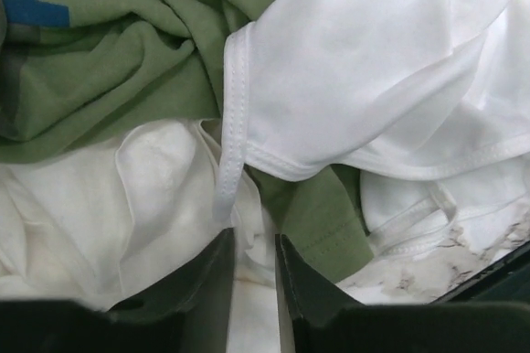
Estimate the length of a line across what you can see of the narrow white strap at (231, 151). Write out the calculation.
Physical size ≈ 7.4 cm
Endpoints: (226, 221), (240, 29)
Apparent size = √((240 − 226)² + (221 − 29)²) = 193 px
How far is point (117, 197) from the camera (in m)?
0.139
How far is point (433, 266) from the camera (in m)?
0.210
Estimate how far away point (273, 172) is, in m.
0.131
